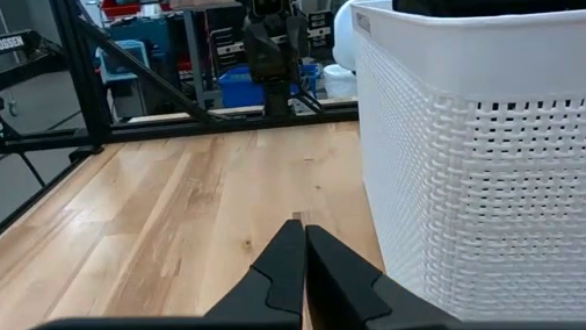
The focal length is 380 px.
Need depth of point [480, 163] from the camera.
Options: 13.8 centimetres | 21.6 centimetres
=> 13.8 centimetres
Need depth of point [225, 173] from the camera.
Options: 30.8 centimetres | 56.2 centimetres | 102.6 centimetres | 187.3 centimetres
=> 56.2 centimetres
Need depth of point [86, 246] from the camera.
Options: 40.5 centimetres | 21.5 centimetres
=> 40.5 centimetres
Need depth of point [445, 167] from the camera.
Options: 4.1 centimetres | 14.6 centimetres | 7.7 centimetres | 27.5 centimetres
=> 14.6 centimetres
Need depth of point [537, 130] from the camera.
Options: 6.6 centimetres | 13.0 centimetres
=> 13.0 centimetres
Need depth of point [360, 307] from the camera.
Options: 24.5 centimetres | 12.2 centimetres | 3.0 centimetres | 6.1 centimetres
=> 6.1 centimetres
